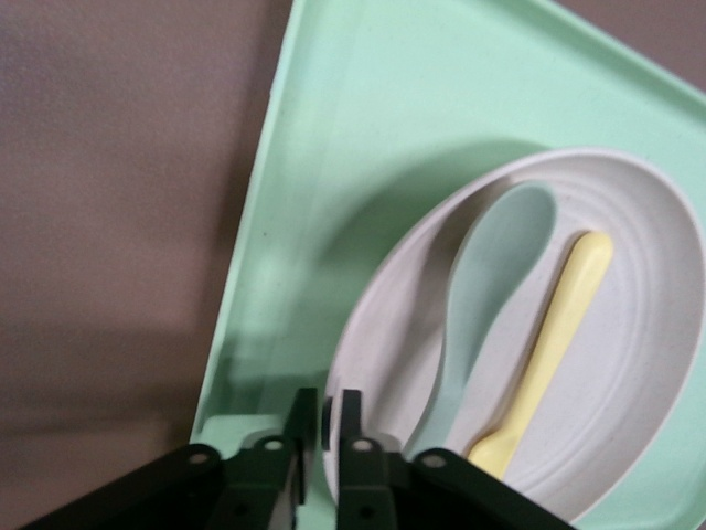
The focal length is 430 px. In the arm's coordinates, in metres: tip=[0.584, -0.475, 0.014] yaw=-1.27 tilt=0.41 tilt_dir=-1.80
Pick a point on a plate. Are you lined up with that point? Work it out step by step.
Plate: pixel (611, 394)
Spot straight below the gripper: (329, 431)
Gap right in the picture ≈ 0.157 m
Gap up in the picture ≈ -0.026 m, after correcting for the viewing angle (in raw pixels, the point is above the landing spot)
Picture right, in the arm's axes = (cos(yaw), sin(yaw)) = (cos(-1.27), sin(-1.27)) = (0.296, -0.955)
Picture up, in the arm's axes = (-sin(yaw), cos(yaw)) = (0.955, 0.296)
Move = gap right × picture right + gap up × picture up = 0.157 × (0.296, -0.955) + (-0.026) × (0.955, 0.296) = (0.022, -0.158) m
Target = tip + move = (0.584, -0.475) + (0.022, -0.158) = (0.606, -0.633) m
Length of the move = √(0.022² + (-0.158)²) = 0.160 m
Lined up (within 0.02 m)? 0.160 ≥ 0.02, so no
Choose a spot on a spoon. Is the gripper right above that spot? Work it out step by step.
Spoon: pixel (591, 253)
Spot straight below the gripper: (329, 431)
Gap right in the picture ≈ 0.122 m
Gap up in the picture ≈ 0.057 m
Picture right, in the arm's axes = (cos(yaw), sin(yaw)) = (cos(-1.27), sin(-1.27)) = (0.296, -0.955)
Picture up, in the arm's axes = (-sin(yaw), cos(yaw)) = (0.955, 0.296)
Move = gap right × picture right + gap up × picture up = 0.122 × (0.296, -0.955) + 0.057 × (0.955, 0.296) = (0.091, -0.100) m
Target = tip + move = (0.584, -0.475) + (0.091, -0.100) = (0.675, -0.575) m
Length of the move = √(0.091² + (-0.100)²) = 0.135 m
Lined up (within 0.02 m)? 0.135 ≥ 0.02, so no
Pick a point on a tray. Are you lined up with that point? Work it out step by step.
Tray: pixel (403, 98)
Spot straight below the gripper: (329, 431)
Gap right in the picture ≈ 0.034 m
Gap up in the picture ≈ 0.120 m
Picture right, in the arm's axes = (cos(yaw), sin(yaw)) = (cos(-1.27), sin(-1.27)) = (0.296, -0.955)
Picture up, in the arm's axes = (-sin(yaw), cos(yaw)) = (0.955, 0.296)
Move = gap right × picture right + gap up × picture up = 0.034 × (0.296, -0.955) + 0.120 × (0.955, 0.296) = (0.125, 0.003) m
Target = tip + move = (0.584, -0.475) + (0.125, 0.003) = (0.709, -0.472) m
Length of the move = √(0.125² + 0.003²) = 0.125 m
Lined up (within 0.02 m)? 0.125 ≥ 0.02, so no
